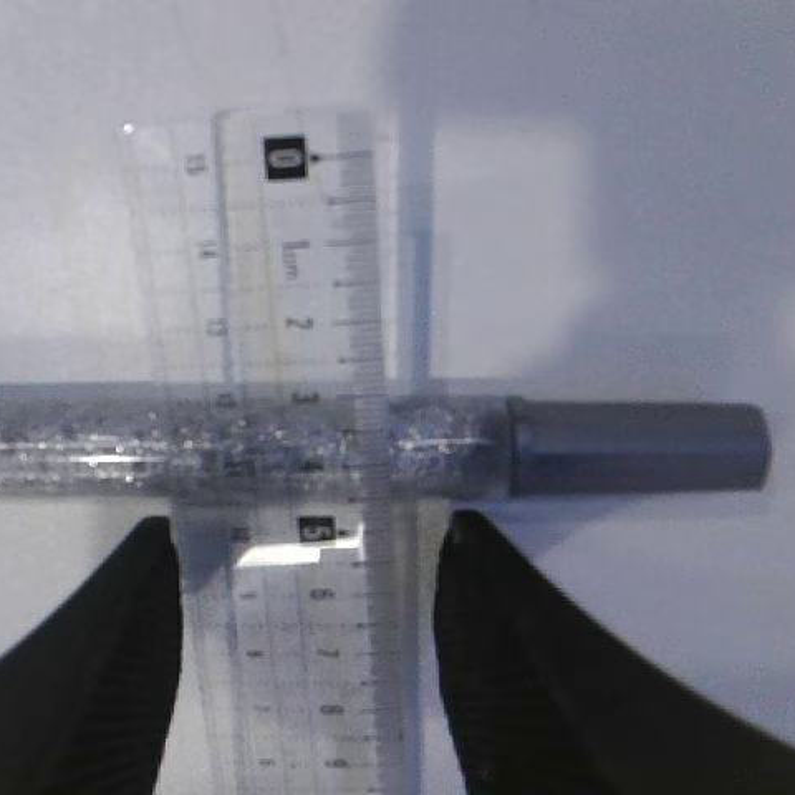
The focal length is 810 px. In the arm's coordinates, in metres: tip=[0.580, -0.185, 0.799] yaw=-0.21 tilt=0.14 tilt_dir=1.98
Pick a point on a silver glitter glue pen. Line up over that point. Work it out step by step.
Silver glitter glue pen: pixel (161, 448)
Where the gripper would land: (305, 536)
Offset right in the image ~ -0.021 m
Offset up in the image ~ 0.014 m
Image right, in the arm's axes = (cos(yaw), sin(yaw)) = (cos(-0.21), sin(-0.21)) = (0.978, -0.208)
Image up, in the arm's axes = (-sin(yaw), cos(yaw)) = (0.208, 0.978)
Move = offset right * image right + offset up * image up = -0.021 * (0.978, -0.208) + 0.014 * (0.208, 0.978) = (-0.018, 0.018) m
New position = tip + move = (0.580, -0.185) + (-0.018, 0.018) = (0.562, -0.167) m
Distance to move = sqrt((-0.018)**2 + 0.018**2) = 0.025 m
Already lined up (within 0.02 m)? 0.025 >= 0.02, so no
